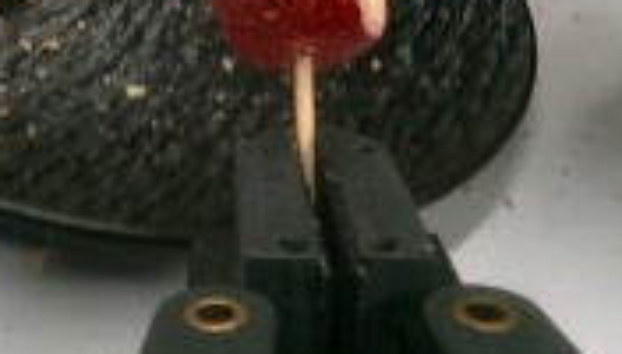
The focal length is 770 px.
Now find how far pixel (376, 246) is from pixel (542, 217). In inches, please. Around 5.1 inches
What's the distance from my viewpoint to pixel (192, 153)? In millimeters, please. Around 165 millimeters
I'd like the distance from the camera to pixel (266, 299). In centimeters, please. Around 7.9 centimeters
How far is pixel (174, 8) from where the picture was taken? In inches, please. Around 8.1 inches
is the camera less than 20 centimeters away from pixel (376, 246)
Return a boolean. True
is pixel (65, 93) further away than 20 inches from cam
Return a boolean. False
